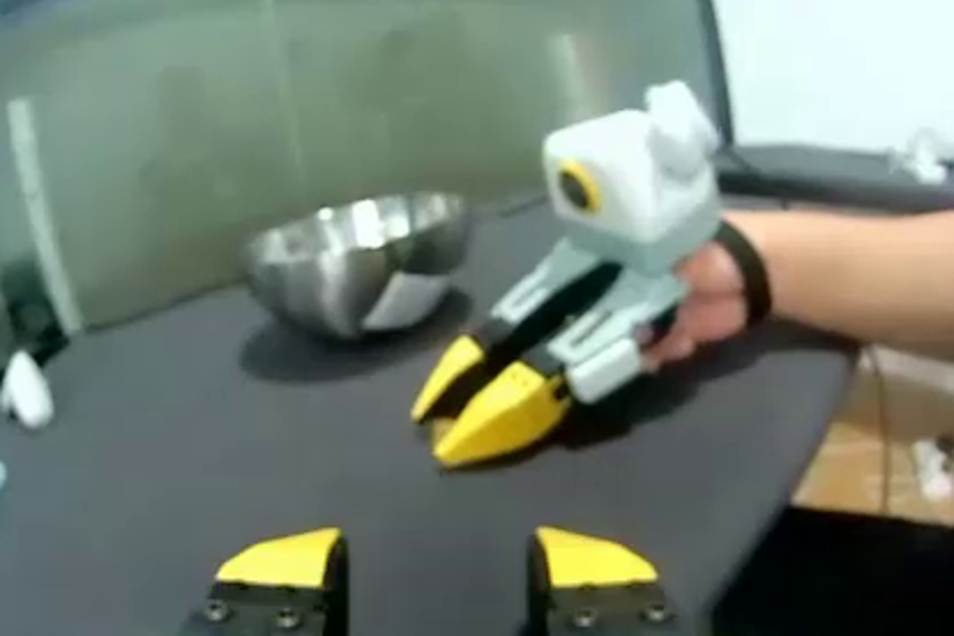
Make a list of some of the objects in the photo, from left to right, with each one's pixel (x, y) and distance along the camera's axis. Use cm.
silver metal bowl: [358, 268]; 30.9 cm
black wristband: [754, 275]; 23.0 cm

